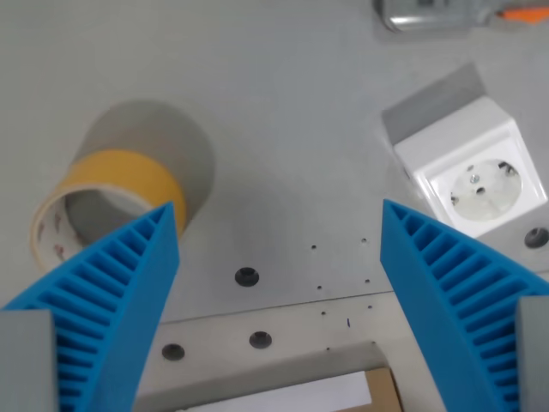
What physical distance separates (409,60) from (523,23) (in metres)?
0.068

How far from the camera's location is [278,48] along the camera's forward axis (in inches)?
12.21

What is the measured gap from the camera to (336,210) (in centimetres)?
36.2

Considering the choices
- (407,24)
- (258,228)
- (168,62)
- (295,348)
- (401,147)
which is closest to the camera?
(407,24)

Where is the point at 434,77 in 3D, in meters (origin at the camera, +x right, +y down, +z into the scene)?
(0.096, -0.082, 0.321)

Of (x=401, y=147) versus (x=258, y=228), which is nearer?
(x=401, y=147)

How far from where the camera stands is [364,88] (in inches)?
12.70

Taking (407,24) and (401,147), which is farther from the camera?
(401,147)

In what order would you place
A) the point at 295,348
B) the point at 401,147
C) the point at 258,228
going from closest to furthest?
the point at 401,147
the point at 258,228
the point at 295,348

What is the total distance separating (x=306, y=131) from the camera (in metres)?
0.334

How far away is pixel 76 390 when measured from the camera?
93mm

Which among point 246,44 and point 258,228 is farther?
point 258,228

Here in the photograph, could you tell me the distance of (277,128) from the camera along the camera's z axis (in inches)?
13.10

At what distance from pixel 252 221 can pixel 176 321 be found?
0.349 feet

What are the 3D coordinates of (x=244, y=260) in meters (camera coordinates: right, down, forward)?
(-0.024, 0.036, 0.379)

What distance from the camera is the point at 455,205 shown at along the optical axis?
0.309m

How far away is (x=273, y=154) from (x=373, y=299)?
0.466 ft

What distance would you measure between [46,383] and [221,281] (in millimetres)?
303

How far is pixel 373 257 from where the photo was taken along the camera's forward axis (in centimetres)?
38.0

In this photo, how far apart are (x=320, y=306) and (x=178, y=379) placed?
13.6 cm

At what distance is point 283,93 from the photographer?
323 mm

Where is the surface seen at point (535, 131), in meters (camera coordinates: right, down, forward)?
(0.167, -0.052, 0.339)

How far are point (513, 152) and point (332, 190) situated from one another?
115 millimetres
